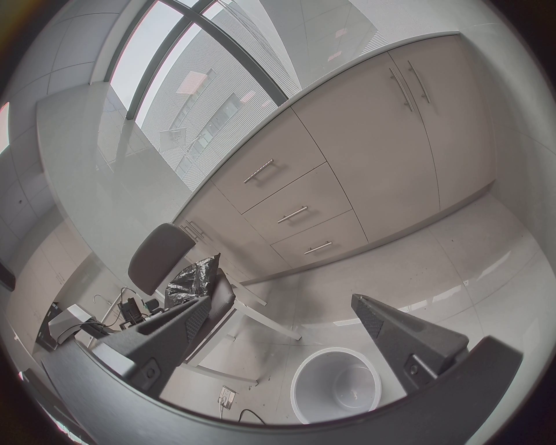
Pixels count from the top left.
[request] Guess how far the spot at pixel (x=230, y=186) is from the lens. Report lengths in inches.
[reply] Maybe 24.7 inches.
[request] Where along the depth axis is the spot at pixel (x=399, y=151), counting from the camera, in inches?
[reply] Estimated at 15.5 inches.
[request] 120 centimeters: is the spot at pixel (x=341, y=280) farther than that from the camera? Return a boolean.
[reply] false
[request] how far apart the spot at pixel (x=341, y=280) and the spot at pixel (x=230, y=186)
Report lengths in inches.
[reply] Close to 28.3 inches.
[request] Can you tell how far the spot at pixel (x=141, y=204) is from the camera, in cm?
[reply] Its depth is about 93.6 centimeters.
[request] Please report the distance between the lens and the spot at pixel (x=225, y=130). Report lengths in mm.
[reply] Its depth is about 923 millimeters.
